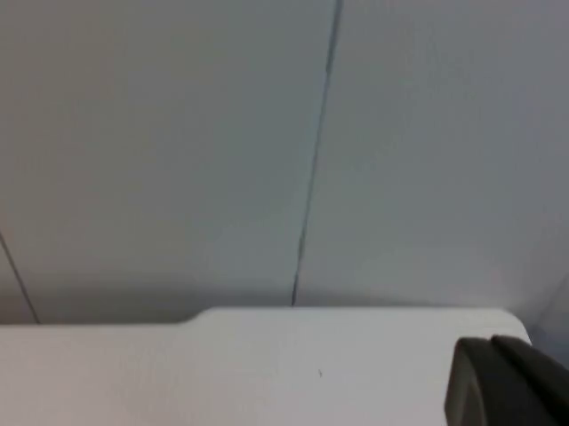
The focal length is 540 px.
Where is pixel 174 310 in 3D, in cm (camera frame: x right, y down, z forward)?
(-17.4, 13.1, 86.7)

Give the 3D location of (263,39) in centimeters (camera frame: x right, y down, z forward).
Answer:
(-2.0, -19.5, 55.9)

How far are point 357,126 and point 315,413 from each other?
1.224 feet

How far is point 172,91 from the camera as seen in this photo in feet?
1.960

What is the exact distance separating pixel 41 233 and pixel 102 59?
289 mm

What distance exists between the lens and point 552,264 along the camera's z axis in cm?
80.1

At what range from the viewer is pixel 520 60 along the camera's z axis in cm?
57.8

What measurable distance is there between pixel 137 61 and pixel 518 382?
55.2cm

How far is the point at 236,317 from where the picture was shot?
0.813 meters

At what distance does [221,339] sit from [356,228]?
0.251 meters

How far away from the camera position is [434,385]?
0.752m

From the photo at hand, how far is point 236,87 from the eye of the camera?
0.595 m

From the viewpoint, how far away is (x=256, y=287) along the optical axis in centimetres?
83.4

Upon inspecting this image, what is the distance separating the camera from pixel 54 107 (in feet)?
1.995

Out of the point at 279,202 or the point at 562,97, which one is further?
the point at 279,202

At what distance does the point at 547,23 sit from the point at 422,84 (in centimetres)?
13.2

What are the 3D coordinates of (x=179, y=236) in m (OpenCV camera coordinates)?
(-0.145, 0.011, 0.752)

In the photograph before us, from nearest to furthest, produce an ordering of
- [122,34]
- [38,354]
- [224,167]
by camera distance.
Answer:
1. [122,34]
2. [224,167]
3. [38,354]

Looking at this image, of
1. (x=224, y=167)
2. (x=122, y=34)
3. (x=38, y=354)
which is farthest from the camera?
(x=38, y=354)

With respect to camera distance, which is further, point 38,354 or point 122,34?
point 38,354

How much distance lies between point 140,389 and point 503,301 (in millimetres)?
560

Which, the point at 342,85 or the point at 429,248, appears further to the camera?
the point at 429,248

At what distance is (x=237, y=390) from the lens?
2.390 feet
